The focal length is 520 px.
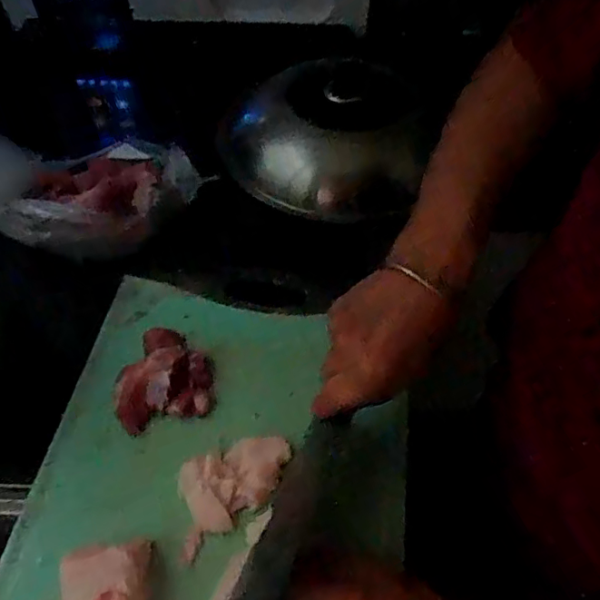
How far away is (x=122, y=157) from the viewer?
2.027ft

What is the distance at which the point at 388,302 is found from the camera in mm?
367

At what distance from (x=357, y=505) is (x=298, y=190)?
0.401 m

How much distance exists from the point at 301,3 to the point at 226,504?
743 millimetres

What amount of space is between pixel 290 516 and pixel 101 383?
0.680 feet

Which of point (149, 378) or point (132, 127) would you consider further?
point (132, 127)

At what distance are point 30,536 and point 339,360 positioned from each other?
0.276m

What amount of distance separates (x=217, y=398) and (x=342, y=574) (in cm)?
17.6

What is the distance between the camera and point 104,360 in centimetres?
48.1

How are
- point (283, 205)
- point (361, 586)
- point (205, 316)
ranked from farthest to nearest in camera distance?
point (283, 205) → point (205, 316) → point (361, 586)

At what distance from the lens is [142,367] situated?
0.446m

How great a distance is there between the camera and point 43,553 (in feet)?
1.287

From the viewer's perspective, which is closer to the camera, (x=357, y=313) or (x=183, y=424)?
(x=357, y=313)

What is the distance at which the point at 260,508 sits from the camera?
16.18 inches

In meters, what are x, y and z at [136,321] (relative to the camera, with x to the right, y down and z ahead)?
(-0.162, 0.022, 0.512)

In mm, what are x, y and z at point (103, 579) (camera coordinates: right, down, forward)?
(-136, 194, 356)

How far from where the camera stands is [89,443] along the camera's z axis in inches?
17.30

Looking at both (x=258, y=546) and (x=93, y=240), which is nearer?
(x=258, y=546)

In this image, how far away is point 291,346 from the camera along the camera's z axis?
500 millimetres

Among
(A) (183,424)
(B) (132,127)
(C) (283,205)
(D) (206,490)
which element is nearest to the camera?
(D) (206,490)

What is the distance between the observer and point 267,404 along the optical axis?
46.8 centimetres

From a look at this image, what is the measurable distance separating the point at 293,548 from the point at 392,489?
85 millimetres

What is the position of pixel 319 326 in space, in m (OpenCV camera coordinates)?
(0.019, 0.026, 0.511)
